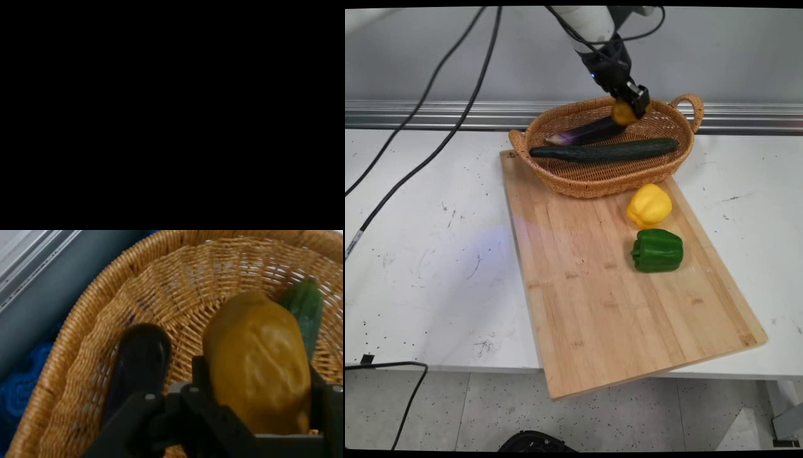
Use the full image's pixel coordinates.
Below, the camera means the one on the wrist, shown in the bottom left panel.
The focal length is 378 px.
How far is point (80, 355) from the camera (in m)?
0.25
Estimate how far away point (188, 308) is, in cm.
29.3
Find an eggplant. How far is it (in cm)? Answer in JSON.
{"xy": [136, 358], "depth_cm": 24.7}
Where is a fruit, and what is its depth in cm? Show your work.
Position in the image: (258, 364)
Opposite edges: (210, 377), (307, 356)
Apparent size = √((307 - 210)² + (377 - 356)²) = 99 px
Real size ≈ 4.0 cm
Depth = focal length · real size / apparent size = 378 · 4.0 / 99 = 15.3 cm
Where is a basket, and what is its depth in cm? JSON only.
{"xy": [174, 289], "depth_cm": 28.1}
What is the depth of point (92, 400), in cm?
26.1
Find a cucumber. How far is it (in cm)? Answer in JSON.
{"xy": [305, 308], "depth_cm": 27.2}
